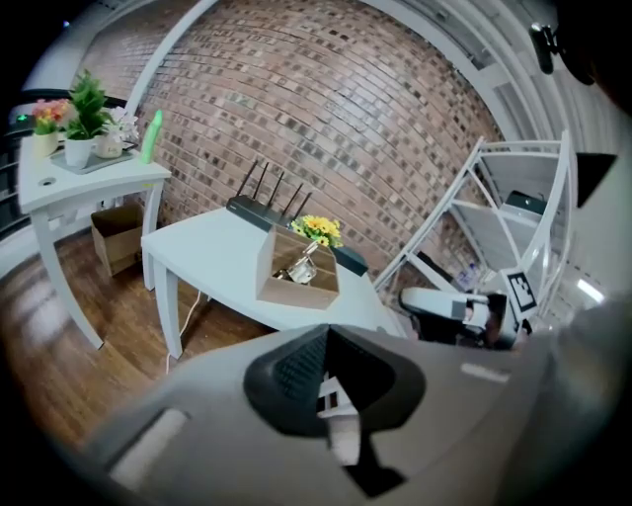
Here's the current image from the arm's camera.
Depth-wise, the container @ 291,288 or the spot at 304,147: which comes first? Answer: The container @ 291,288
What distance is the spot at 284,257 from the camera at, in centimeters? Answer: ~38.0 centimeters
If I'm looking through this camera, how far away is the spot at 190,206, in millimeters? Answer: ~737 millimeters
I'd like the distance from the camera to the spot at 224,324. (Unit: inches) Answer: ~33.2 inches
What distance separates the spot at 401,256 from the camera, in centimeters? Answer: ~83.5 centimeters
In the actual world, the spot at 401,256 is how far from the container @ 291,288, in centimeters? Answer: ~77.0 centimeters
